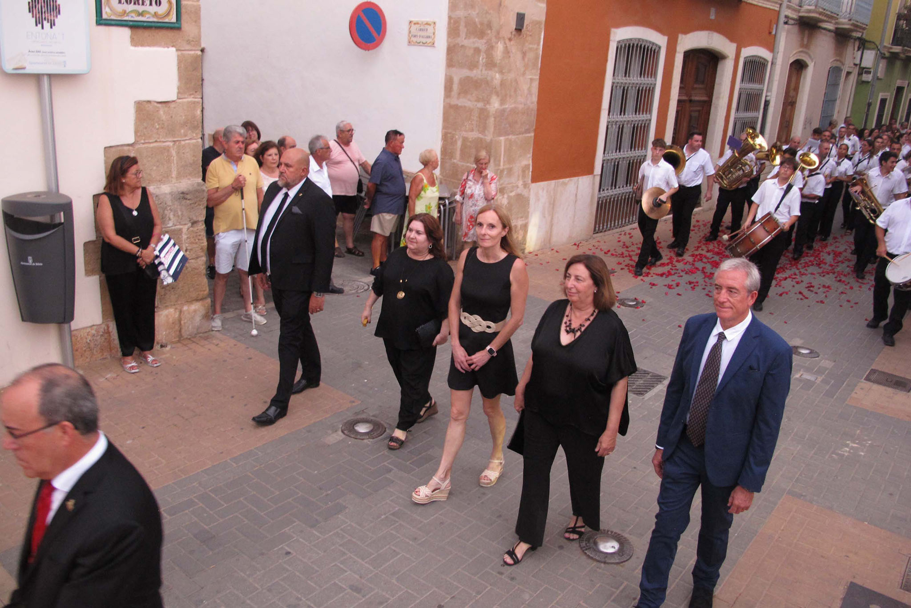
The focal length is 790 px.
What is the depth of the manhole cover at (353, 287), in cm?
912.5
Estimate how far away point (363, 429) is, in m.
5.77
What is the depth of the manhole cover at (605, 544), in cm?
454.3
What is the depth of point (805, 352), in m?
8.18
